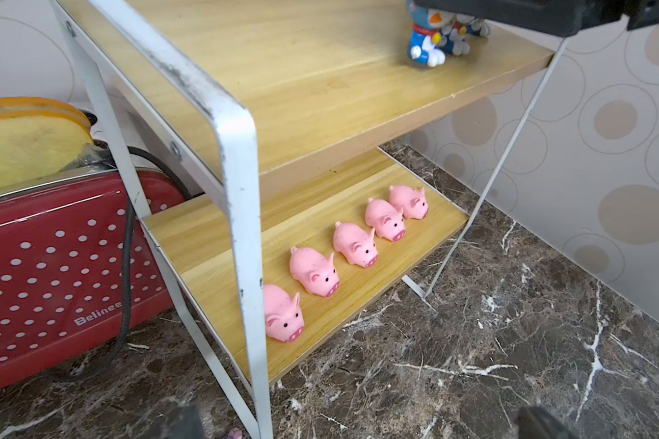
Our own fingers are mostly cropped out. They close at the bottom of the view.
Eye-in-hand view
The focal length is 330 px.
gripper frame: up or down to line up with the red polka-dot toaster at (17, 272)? down
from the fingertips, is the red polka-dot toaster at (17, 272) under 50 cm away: yep
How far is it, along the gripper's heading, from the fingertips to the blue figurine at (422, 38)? 15.2 cm
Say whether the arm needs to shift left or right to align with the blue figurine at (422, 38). right
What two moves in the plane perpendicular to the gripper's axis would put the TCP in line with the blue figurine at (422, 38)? right by 3.7 cm, up by 9.7 cm
